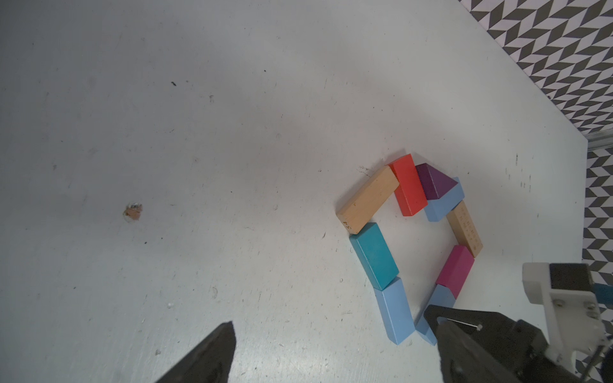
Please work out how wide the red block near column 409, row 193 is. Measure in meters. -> 0.032m
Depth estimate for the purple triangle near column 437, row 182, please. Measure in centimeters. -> 24.6cm
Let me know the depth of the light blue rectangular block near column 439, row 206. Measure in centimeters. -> 26.3cm
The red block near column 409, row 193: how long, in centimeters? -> 6.2cm
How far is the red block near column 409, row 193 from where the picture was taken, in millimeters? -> 244mm
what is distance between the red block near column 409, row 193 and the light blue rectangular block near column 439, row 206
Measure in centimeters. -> 5.0cm
